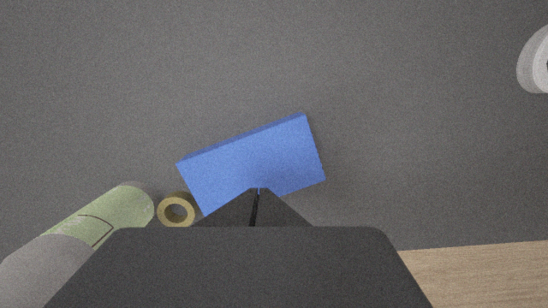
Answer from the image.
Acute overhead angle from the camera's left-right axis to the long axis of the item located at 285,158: 20 deg
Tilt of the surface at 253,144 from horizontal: 0 deg
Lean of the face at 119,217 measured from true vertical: 0 deg
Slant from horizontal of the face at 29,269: 62 deg
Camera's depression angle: 73 deg
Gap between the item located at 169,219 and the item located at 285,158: 1.9 cm
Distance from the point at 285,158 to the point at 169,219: 19.1 cm
